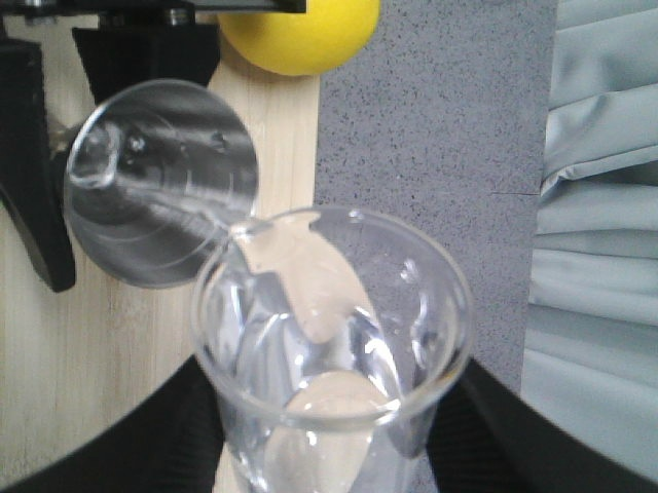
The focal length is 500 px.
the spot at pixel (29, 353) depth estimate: 202 mm
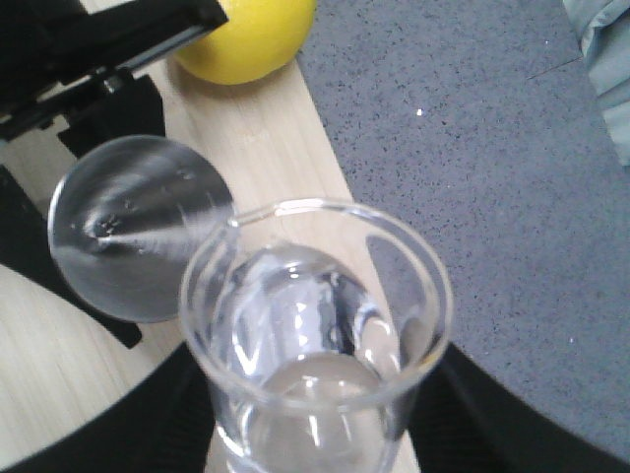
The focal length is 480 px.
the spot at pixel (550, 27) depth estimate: 448 mm
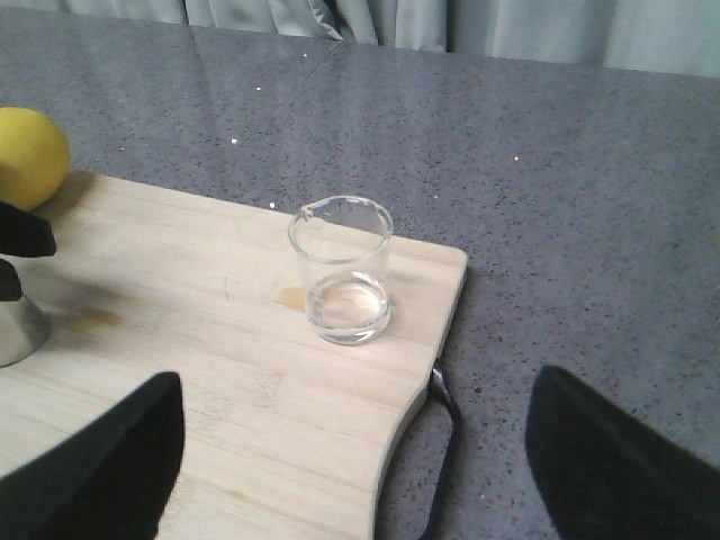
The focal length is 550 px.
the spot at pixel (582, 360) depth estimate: 285 mm
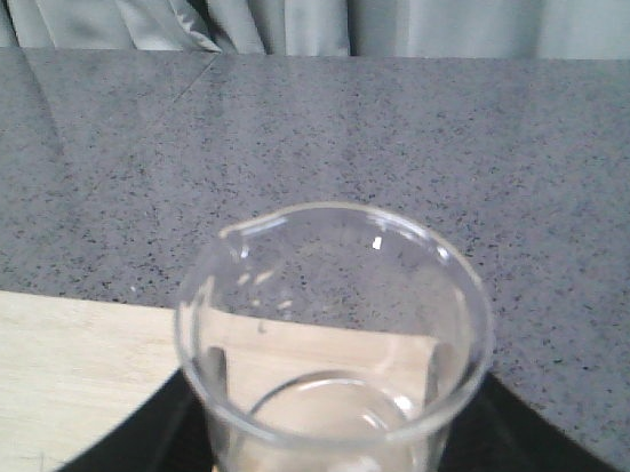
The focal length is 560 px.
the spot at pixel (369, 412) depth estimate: 112 mm
